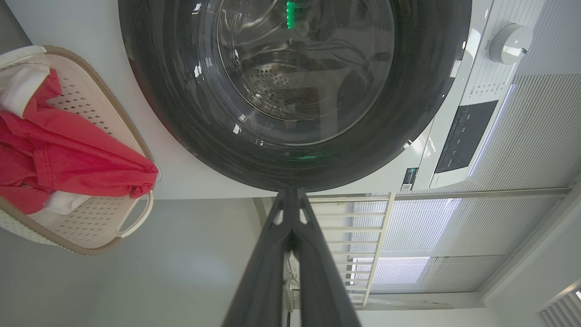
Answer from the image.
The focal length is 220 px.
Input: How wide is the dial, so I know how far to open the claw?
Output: About 54 mm
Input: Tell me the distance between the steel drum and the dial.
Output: About 352 mm
